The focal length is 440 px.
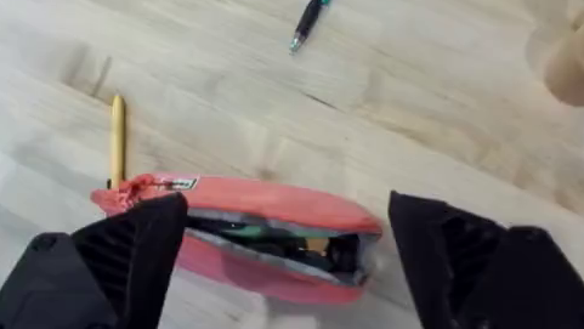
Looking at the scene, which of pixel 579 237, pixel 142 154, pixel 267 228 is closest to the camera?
pixel 267 228

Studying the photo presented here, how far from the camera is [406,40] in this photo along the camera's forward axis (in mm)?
412

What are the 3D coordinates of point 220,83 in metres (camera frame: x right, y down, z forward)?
(-0.069, -0.079, 0.429)

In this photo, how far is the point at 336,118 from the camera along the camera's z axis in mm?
409

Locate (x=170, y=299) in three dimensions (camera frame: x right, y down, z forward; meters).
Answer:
(-0.111, 0.123, 0.401)

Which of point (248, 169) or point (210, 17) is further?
point (210, 17)

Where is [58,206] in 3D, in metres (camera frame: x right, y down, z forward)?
(-0.229, 0.042, 0.431)

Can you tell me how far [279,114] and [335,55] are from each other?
0.076 metres

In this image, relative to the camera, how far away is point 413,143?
15.60 inches

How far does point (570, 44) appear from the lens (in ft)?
1.130

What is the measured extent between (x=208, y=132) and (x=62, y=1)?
22.0 centimetres

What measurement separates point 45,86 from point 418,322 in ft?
1.397

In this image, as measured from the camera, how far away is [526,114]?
0.388 metres

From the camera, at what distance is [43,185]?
17.18 inches

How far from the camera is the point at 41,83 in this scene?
1.493ft

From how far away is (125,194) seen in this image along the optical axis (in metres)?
0.329

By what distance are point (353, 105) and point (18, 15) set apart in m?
0.370

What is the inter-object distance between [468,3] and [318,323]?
31.7cm

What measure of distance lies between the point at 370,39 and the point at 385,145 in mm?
101

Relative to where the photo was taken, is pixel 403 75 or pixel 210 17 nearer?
pixel 403 75

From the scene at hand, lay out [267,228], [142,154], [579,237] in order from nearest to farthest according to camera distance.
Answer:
[267,228] → [579,237] → [142,154]

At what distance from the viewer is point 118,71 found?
1.464ft
